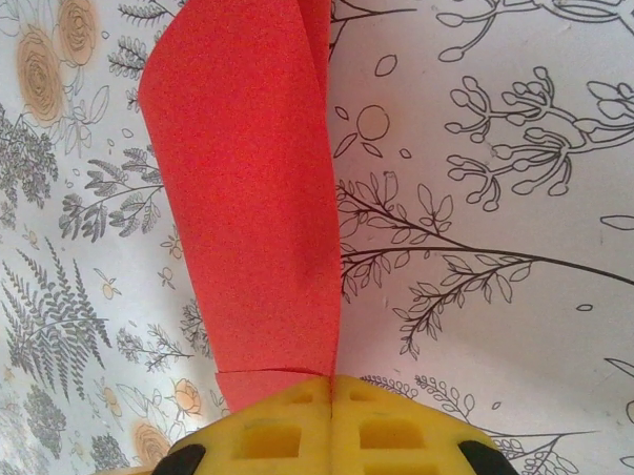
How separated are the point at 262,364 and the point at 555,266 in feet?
0.318

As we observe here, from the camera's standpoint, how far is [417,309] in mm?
110

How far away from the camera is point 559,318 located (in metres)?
0.090

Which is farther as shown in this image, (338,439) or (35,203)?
(35,203)

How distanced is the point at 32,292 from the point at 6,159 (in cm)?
8.1

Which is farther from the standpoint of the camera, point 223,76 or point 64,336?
point 64,336

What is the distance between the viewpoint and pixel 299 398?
0.080 metres

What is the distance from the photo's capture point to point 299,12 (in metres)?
0.105

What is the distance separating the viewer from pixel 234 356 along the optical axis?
150 millimetres

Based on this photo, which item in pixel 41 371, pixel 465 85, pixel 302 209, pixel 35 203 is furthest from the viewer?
pixel 41 371

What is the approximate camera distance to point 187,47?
0.127m

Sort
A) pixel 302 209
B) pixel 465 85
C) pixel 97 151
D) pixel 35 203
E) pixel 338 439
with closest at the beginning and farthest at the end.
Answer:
pixel 338 439
pixel 465 85
pixel 302 209
pixel 97 151
pixel 35 203

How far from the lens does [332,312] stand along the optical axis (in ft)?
0.396

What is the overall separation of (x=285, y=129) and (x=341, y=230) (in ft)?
0.106

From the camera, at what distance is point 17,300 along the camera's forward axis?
0.270 m

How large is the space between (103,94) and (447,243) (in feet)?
0.486

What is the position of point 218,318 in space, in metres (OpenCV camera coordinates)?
(-0.036, 0.030, 0.150)

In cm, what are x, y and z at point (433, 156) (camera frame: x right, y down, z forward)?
(2.8, -2.0, 9.8)

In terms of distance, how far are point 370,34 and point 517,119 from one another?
4.1cm

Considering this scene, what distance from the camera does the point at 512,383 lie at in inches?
3.91

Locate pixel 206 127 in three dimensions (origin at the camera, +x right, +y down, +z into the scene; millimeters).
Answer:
(-35, -35, 132)

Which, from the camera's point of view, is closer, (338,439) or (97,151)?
(338,439)

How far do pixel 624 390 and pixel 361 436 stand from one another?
0.205 feet
